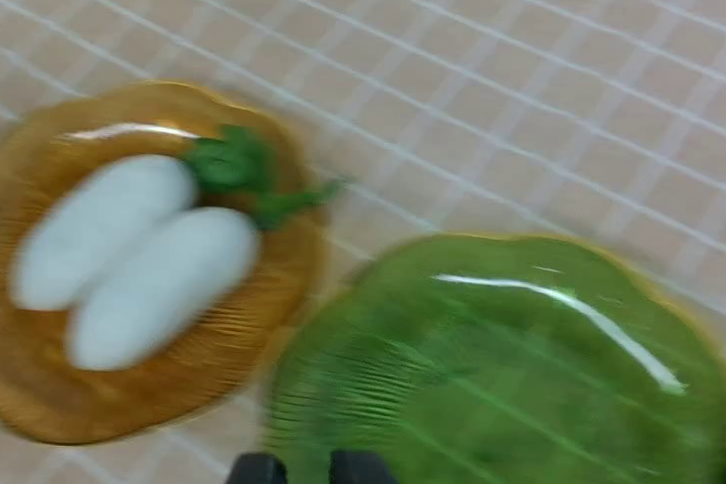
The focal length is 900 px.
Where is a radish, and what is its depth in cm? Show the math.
Position in the image: (192, 260)
Endpoints: (71, 362), (247, 216)
Apparent span = sqrt((247 - 71)^2 + (362 - 216)^2) = 229 px
Real span: about 12.0 cm
Distance from the camera = focal length * real span / apparent span = 900 * 12.0 / 229 = 47.2 cm
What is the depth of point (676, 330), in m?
0.45
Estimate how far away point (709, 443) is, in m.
0.42
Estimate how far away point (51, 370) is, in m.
0.47
